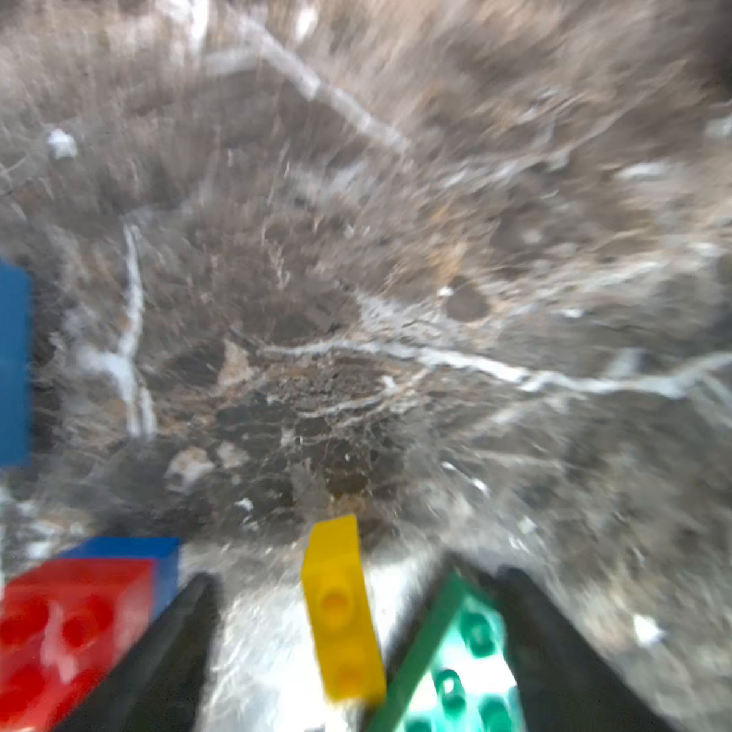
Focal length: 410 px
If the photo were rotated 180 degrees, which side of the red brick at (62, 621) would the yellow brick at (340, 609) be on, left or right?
left

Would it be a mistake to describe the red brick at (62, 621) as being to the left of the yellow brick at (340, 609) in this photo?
no

